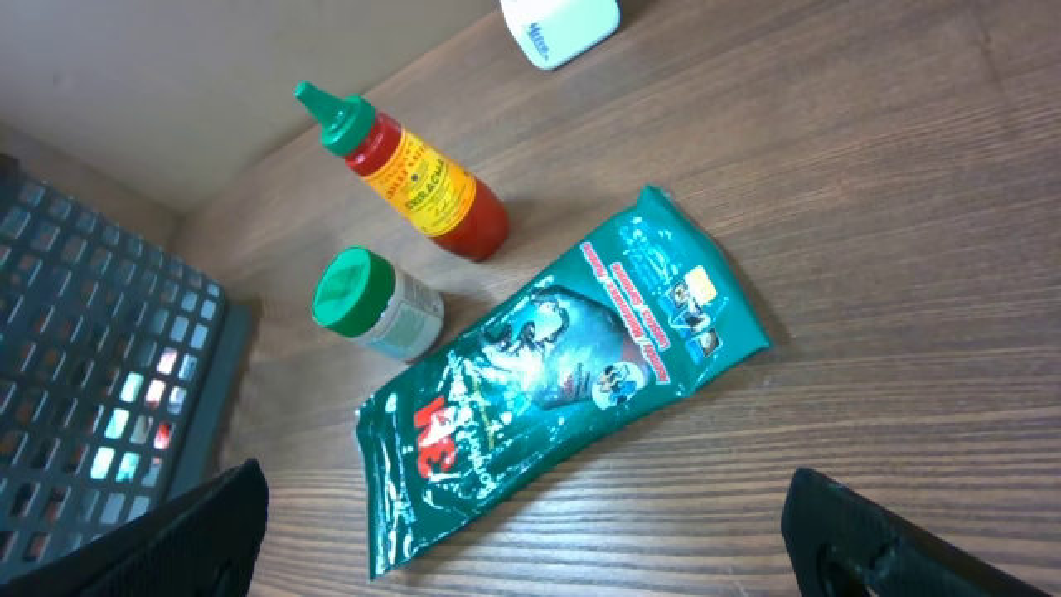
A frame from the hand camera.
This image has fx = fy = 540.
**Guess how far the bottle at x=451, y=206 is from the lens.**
approx. 15.4 in

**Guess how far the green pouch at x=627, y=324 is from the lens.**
approx. 12.6 in

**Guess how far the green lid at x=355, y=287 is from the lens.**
approx. 15.0 in

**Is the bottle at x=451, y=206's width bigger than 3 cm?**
yep

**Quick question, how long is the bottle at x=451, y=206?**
approx. 7.0 in

